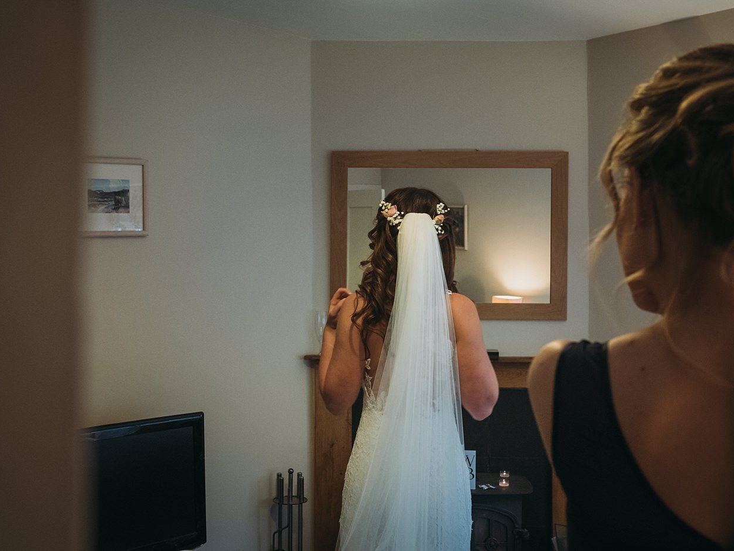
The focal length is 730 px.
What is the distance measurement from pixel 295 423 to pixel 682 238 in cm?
322

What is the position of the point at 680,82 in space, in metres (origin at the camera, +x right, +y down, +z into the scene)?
(0.27, -0.17, 0.64)

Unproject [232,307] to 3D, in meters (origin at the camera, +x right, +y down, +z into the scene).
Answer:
(-0.65, 0.16, 3.53)

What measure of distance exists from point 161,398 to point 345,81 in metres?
1.82

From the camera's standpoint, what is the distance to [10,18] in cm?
26

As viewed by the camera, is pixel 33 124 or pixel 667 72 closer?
pixel 33 124

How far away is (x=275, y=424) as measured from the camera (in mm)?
3649

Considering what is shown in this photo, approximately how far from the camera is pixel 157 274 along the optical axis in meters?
3.31

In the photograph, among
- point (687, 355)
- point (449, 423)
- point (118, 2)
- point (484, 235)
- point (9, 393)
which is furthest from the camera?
point (484, 235)

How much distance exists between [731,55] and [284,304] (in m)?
3.16

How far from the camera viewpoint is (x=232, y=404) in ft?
11.6

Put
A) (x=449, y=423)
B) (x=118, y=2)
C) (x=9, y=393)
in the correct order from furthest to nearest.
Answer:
(x=118, y=2)
(x=449, y=423)
(x=9, y=393)

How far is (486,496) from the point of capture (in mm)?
3613

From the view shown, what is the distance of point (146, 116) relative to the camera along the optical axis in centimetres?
327

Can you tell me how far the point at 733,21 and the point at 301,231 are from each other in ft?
7.29

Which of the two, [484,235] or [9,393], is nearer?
[9,393]

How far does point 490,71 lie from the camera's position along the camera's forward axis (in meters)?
3.77

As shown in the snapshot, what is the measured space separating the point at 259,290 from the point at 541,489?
1770 millimetres

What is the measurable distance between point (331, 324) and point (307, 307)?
1193 mm

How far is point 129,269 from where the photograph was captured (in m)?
3.23

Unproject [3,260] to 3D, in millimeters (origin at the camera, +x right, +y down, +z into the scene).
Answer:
(-125, -5, 254)

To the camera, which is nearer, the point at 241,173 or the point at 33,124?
the point at 33,124

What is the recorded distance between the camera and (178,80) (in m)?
3.38
